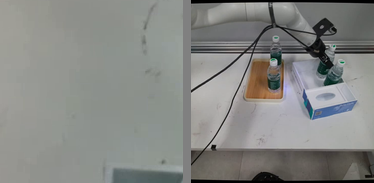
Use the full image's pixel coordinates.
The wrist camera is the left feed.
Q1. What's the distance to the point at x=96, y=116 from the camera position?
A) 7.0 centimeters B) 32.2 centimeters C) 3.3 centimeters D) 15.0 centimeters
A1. B

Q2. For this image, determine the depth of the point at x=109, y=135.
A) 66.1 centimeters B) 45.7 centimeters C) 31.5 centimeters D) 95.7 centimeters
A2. C

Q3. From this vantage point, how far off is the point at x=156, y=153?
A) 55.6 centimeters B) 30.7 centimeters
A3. B

